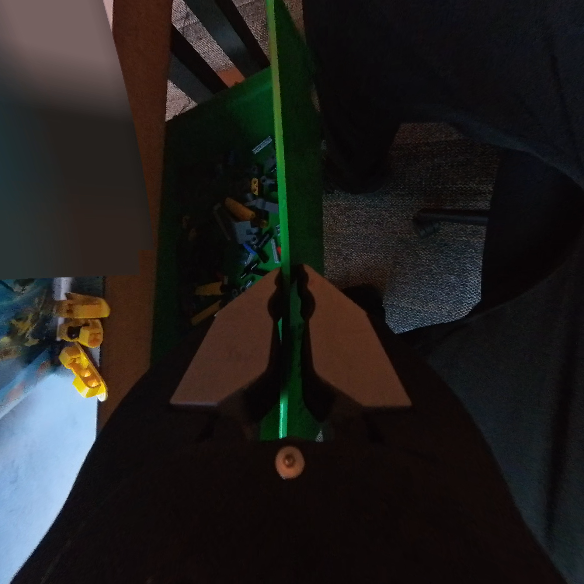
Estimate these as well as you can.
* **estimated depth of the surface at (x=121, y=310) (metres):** 0.145
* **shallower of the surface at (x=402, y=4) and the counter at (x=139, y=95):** counter at (x=139, y=95)
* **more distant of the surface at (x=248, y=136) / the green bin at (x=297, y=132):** surface at (x=248, y=136)
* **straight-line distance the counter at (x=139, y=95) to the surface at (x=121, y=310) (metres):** 0.121
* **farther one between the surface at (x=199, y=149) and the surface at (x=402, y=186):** surface at (x=402, y=186)
